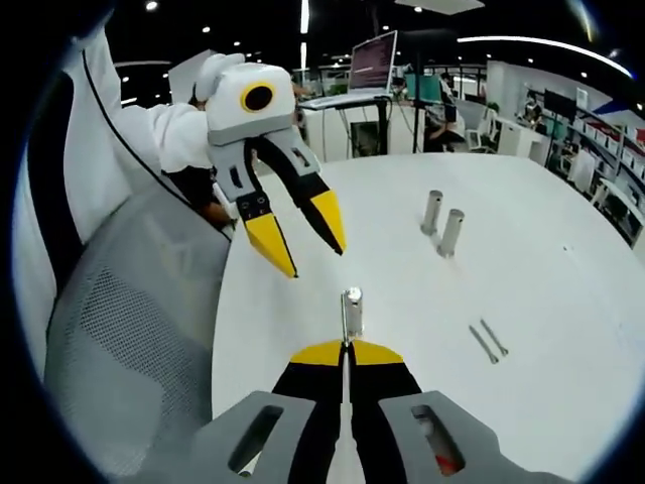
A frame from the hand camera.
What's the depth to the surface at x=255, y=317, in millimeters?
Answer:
Roughly 218 millimeters from the viewpoint.
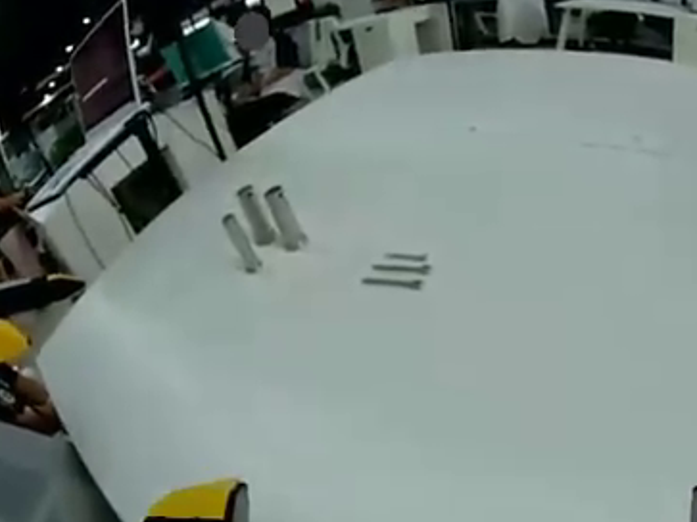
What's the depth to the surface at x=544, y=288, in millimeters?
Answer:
Roughly 266 millimeters from the viewpoint.
